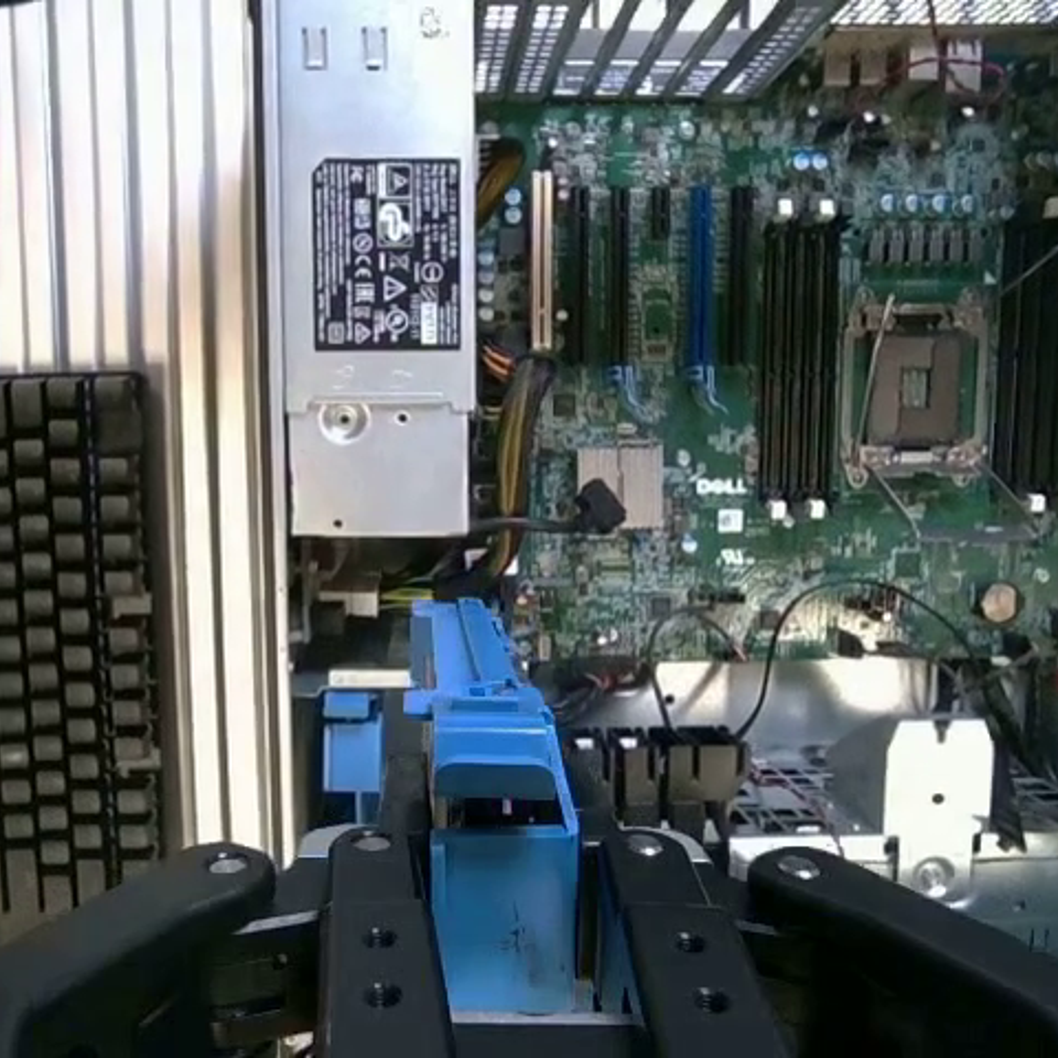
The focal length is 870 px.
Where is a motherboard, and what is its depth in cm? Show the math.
Position in the image: (774, 331)
Opposite edges: (786, 90), (798, 590)
Size in pixels = sqrt((798 - 786)^2 + (590 - 90)^2) = 500 px
Real size: about 25.8 cm
Distance from the camera = focal length * real size / size in pixels = 870 * 25.8 / 500 = 44.9 cm
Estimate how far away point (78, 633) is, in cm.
44.5
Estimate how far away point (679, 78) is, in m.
0.409
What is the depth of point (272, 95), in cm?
28.9
